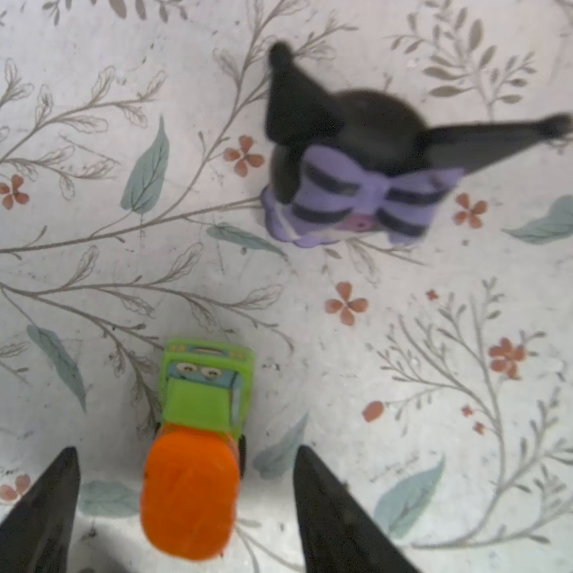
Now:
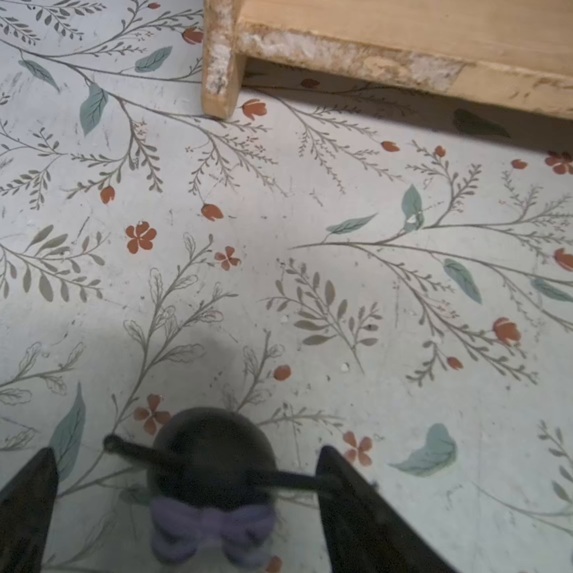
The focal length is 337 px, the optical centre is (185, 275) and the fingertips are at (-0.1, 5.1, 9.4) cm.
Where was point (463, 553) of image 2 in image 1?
[557, 316]
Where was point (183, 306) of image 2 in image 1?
[286, 37]
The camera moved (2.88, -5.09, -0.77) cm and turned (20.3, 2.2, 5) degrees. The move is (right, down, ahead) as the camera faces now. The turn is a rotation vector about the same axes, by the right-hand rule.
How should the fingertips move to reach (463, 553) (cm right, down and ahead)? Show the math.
Same point in image 1: (557, 316)
Lens distortion: small, but non-square pixels can throw off triangulation
Depth ≈ 12.1 cm
Right of the camera ≈ 10.0 cm
Down from the camera ≈ 9.4 cm
From the fingertips = (right, down, depth) − fingertips = (10.0, 9.4, 12.1) − (-0.1, 5.1, 9.4) = (10.1, 4.3, 2.7) cm
Between the fingers? no
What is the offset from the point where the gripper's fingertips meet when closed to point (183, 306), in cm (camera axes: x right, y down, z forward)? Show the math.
Same point in image 1: (286, 37)
Lens distortion: small, but non-square pixels can throw off triangulation
Depth ≈ 15.8 cm
Right of the camera = (x − centre x) × depth ÷ focal length = (183 − 185) × 15.8 ÷ 337 = -0.1 cm
Down from the camera = (y − centre y) × depth ÷ focal length = (306 − 275) × 15.8 ÷ 337 = 1.5 cm
From the fingertips = (right, down, depth) − fingertips = (-0.1, 1.5, 15.8) − (-0.1, 5.1, 9.4) = (0.0, -3.6, 6.4) cm
Between the fingers? no
